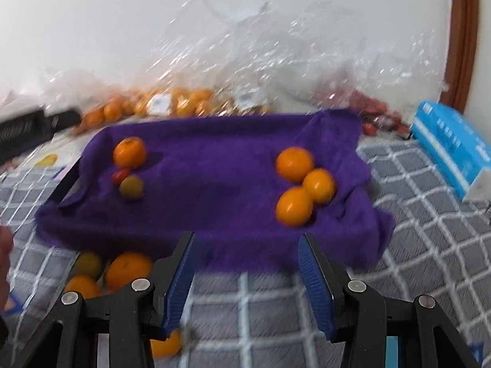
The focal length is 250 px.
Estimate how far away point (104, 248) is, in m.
0.18
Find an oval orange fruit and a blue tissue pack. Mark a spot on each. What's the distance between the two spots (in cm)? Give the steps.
Oval orange fruit: pixel (295, 161), depth ≈ 25.0 cm
Blue tissue pack: pixel (451, 156), depth ≈ 22.9 cm
Difference across the image ≈ 20.4 cm
Depth difference = 25.0 − 22.9 = 2.1 cm
Distance = √(difference across the image² + depth difference²) = √(20.4² + 2.1²) = 20.5 cm
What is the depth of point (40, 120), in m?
0.12
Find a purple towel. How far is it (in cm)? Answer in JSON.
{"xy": [208, 174], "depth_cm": 27.9}
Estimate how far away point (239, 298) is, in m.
0.17
